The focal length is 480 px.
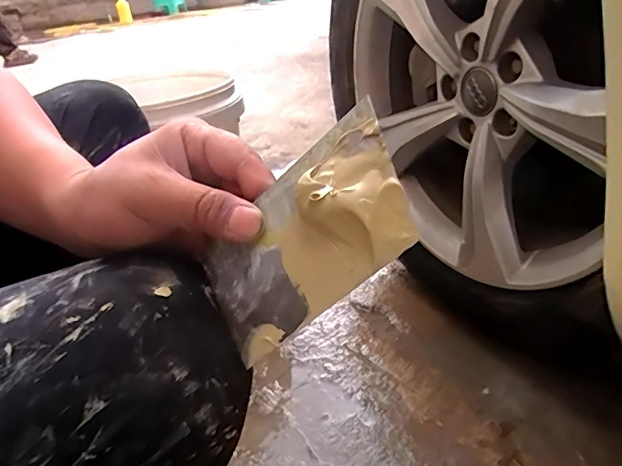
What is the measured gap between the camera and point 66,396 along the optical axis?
0.215 metres

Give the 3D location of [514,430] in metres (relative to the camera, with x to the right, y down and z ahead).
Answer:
(0.243, 0.236, 0.575)

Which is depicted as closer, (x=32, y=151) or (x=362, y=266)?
(x=362, y=266)

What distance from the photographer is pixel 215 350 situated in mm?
247

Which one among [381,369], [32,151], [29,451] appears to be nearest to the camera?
[29,451]

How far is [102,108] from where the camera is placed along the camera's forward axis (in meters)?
0.549

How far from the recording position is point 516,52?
21.36 inches

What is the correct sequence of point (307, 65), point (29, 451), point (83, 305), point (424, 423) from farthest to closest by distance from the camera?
point (307, 65)
point (424, 423)
point (83, 305)
point (29, 451)

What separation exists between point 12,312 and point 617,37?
1.019 ft

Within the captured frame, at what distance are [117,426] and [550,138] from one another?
48.7cm

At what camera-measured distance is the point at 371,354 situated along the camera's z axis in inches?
27.69

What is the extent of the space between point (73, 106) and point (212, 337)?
408 mm

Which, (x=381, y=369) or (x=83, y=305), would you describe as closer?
(x=83, y=305)

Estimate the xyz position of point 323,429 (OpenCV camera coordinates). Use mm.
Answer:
(15, 243, 594)

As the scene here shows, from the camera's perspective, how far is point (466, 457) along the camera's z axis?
21.75 inches

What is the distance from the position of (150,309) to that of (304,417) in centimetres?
43.0

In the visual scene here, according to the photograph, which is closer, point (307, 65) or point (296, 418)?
point (296, 418)

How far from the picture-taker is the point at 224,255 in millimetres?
265

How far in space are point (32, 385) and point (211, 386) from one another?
0.081 meters

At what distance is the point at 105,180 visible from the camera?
261 mm

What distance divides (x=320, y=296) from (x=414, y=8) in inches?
20.73

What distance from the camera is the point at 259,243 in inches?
9.87

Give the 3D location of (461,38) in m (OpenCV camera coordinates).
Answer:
(0.187, -0.241, 0.597)
